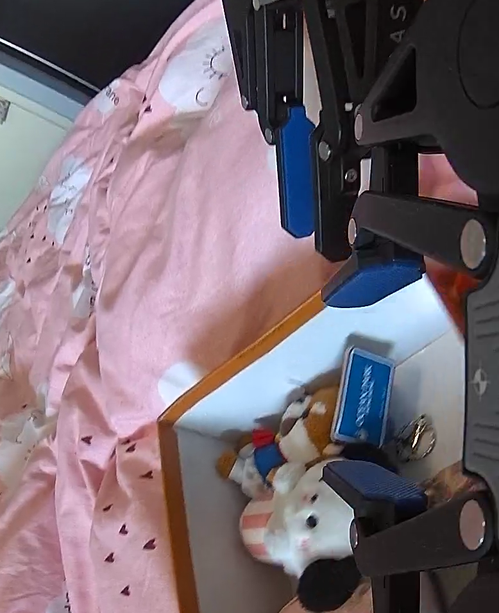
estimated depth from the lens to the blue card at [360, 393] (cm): 29.8
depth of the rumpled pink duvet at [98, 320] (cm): 48.6
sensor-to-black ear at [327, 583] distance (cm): 23.4
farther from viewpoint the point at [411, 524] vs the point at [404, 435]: point at [404, 435]
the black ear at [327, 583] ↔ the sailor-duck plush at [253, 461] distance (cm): 12.8
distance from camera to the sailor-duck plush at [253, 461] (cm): 34.9
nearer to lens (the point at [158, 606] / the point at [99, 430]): point at [158, 606]
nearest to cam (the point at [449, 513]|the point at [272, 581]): point at [449, 513]
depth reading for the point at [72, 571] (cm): 46.3
